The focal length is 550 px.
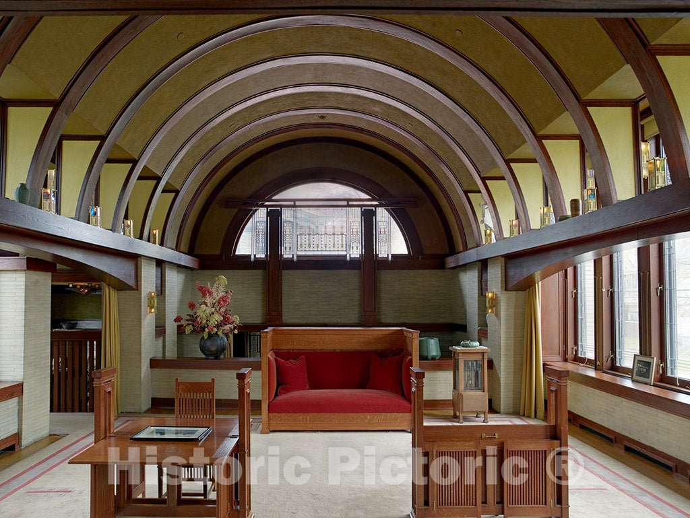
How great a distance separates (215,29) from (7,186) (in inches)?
114

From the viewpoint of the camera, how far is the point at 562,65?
18.1 ft

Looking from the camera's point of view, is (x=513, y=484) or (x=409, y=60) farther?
(x=409, y=60)

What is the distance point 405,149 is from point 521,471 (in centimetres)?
814

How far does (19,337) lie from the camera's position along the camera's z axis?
285 inches

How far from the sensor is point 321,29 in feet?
24.6

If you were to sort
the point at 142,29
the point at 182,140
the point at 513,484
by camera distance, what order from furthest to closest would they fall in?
the point at 182,140, the point at 142,29, the point at 513,484

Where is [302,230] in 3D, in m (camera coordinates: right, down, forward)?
(-1.00, -0.69, 13.10)

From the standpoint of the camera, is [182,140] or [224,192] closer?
[182,140]

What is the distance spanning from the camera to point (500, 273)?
9.45 metres

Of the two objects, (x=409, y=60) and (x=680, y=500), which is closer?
(x=680, y=500)

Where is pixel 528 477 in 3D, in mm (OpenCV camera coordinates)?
(1559, 1859, 4672)

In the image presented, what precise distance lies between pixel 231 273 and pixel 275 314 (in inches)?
57.3

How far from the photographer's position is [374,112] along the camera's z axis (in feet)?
34.6

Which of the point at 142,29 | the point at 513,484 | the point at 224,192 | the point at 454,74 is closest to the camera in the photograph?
the point at 513,484

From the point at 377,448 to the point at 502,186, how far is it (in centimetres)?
492

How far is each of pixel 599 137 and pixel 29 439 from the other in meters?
7.96

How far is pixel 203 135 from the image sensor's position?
9281mm

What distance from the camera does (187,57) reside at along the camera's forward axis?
6660 millimetres

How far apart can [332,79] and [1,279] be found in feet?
19.0

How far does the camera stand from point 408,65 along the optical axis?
7926mm

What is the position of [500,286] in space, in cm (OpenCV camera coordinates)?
(267, 47, 943)

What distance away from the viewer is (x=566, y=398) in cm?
470
